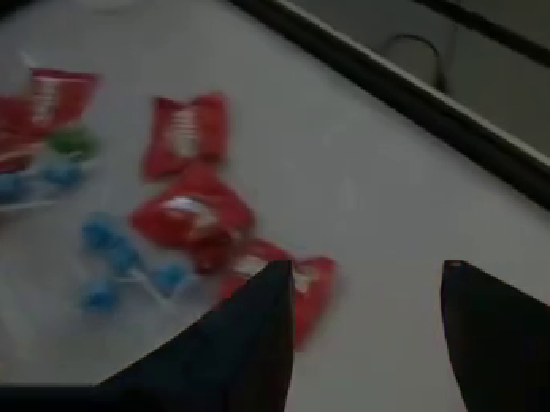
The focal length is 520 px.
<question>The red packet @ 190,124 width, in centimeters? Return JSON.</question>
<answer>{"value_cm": 6.5}</answer>
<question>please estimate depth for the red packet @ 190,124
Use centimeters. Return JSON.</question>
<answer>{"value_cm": 44.2}</answer>
